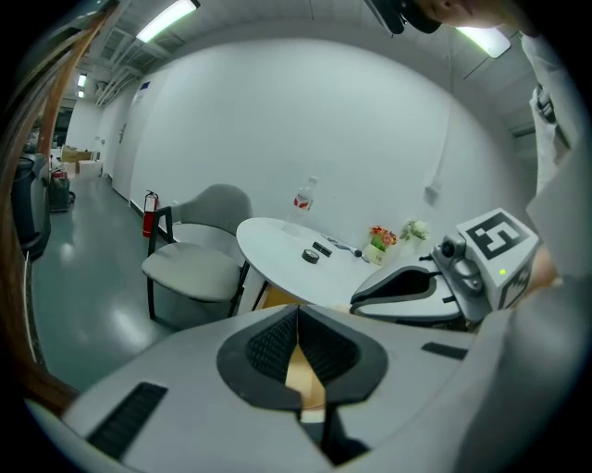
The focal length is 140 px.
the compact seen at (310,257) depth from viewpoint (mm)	377
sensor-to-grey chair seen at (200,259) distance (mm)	629
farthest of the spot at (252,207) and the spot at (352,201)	spot at (252,207)
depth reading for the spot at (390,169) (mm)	674
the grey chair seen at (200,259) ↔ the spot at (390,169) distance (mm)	1157
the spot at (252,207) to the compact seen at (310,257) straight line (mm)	637
